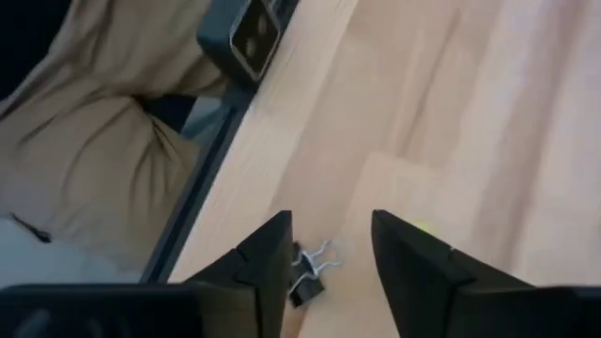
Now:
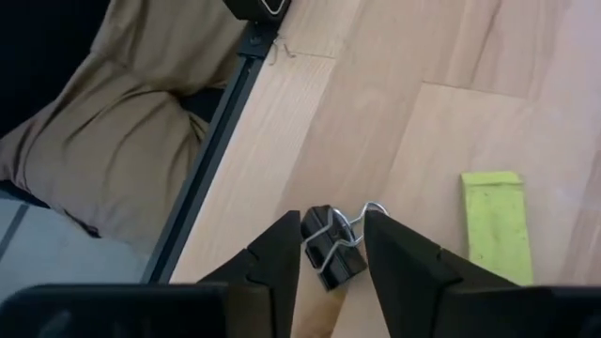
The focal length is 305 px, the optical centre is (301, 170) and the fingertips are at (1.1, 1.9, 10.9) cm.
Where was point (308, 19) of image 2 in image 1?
[282, 84]
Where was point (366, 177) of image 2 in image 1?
[327, 218]
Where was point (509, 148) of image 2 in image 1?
[425, 206]
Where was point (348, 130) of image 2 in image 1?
[314, 180]
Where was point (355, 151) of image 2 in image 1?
[319, 197]
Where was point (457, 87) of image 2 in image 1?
[394, 156]
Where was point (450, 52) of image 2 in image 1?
[391, 127]
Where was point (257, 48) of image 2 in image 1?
[240, 101]
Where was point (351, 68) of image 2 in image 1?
[316, 131]
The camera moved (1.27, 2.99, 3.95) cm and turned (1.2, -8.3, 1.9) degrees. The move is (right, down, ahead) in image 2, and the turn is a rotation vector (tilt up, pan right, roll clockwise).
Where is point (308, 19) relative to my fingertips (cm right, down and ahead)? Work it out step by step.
Match in image 1: (282, 84)
Lens distortion: small
Without the rotation = (282, 84) rotated by (-1.2, 8.3, -1.9) degrees = (324, 91)
Shift in y = 91 - 19 = 72 px
Pixels from centre = 91 - 170 = -79 px
Depth = (focal length * move down - pixels from centre * move ahead) / shift = (305 * 2.99 - (-79) * 3.95) / 72 = (911.95 - (-312.05)) / 72 = 1224 / 72 = 17.0 cm
Right of the camera = (x - centre x) * depth / focal length = (308 - 301) * 17.0 / 305 = 0.4 cm
Down from the camera = (y - centre y) * depth / focal length = (19 - 170) * 17.0 / 305 = -8.4 cm
From the fingertips = (right, down, depth) - fingertips = (0.4, -8.4, 17.0) - (1.1, 1.9, 10.9) = (-0.7, -10.3, 6.1) cm
Is that point where the fingertips would close? no
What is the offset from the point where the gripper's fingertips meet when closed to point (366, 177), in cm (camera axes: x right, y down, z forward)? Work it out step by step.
Match in image 1: (327, 218)
Lens distortion: small
Without the rotation = (327, 218) rotated by (-1.2, 8.3, -1.9) degrees = (374, 224)
Shift in y = 224 - 177 = 47 px
Pixels from centre = 224 - 170 = 54 px
Depth = (focal length * move down - pixels from centre * move ahead) / shift = (305 * 2.99 - 54 * 3.95) / 47 = (911.95 - 213.3) / 47 = 698.65 / 47 = 14.9 cm
Right of the camera = (x - centre x) * depth / focal length = (366 - 301) * 14.9 / 305 = 3.2 cm
Down from the camera = (y - centre y) * depth / focal length = (177 - 170) * 14.9 / 305 = 0.3 cm
From the fingertips = (right, down, depth) - fingertips = (3.2, 0.3, 14.9) - (1.1, 1.9, 10.9) = (2.1, -1.6, 4.0) cm
Is that point where the fingertips would close? no
